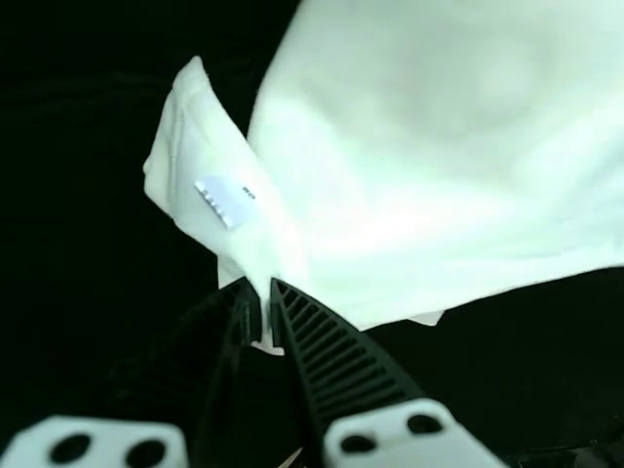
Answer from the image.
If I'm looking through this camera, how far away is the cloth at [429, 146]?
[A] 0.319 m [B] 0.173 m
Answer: B
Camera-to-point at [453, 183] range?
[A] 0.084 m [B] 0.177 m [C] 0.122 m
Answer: B
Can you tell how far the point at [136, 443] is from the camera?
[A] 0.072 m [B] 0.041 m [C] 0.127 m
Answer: A
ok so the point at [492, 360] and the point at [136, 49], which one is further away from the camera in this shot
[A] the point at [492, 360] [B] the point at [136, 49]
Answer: A
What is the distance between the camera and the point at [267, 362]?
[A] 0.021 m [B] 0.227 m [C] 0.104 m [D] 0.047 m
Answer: B
